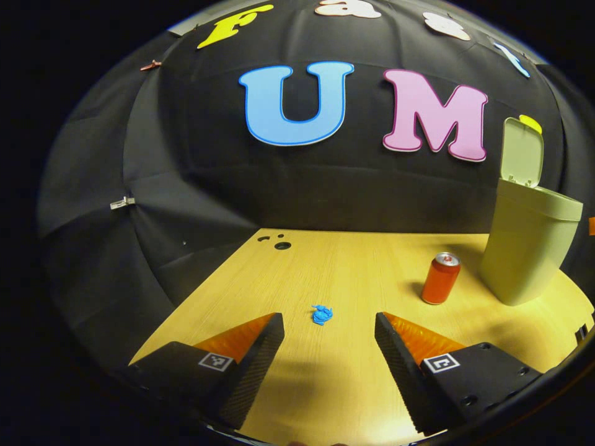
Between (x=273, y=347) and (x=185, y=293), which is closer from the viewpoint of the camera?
(x=273, y=347)

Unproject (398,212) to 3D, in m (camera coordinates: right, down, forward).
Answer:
(0.316, -0.041, 0.566)

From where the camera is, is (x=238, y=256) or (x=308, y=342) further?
(x=238, y=256)

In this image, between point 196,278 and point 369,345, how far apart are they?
0.633m

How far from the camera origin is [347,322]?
0.998 feet

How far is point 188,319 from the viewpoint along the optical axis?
0.317 metres

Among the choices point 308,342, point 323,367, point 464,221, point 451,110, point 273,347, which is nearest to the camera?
point 273,347

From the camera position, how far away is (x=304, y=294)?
39.2cm

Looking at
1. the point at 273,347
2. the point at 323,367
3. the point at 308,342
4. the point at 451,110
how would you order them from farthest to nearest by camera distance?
1. the point at 451,110
2. the point at 308,342
3. the point at 323,367
4. the point at 273,347

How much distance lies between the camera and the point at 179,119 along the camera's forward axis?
0.527 metres

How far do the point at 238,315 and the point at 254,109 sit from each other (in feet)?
1.949

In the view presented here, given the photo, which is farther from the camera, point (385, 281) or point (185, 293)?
point (185, 293)

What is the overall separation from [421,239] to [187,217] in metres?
0.834

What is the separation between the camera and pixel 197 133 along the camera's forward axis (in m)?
0.550

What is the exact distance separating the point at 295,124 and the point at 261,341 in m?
0.556

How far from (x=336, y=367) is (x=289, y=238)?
0.478 metres

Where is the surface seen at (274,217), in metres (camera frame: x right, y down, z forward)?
(-0.079, -0.020, 0.666)

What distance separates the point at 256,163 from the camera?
0.580 metres

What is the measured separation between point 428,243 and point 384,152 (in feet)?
1.181

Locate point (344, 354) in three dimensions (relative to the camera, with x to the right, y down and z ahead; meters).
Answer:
(0.064, 0.229, 0.236)

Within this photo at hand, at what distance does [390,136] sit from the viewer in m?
0.459

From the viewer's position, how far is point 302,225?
0.660m

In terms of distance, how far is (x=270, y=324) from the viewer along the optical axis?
0.125 m
